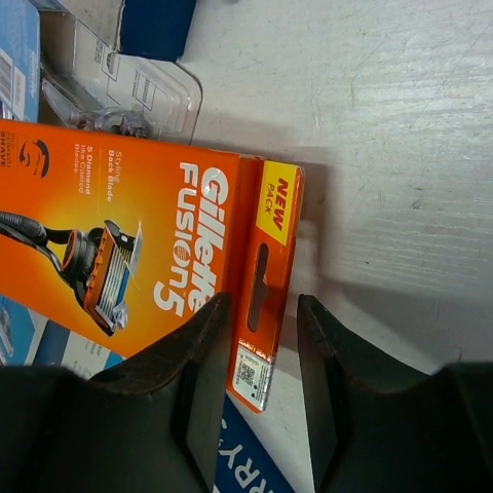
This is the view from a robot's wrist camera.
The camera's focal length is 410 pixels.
From the orange pack, the jaws are off to the right as seen in the photo.
The way the orange pack must go, vertically in the frame, to land at the box located at (x=138, y=28) is up.
To align with the gripper, the box located at (x=138, y=28) must be shifted in the image frame to the right.
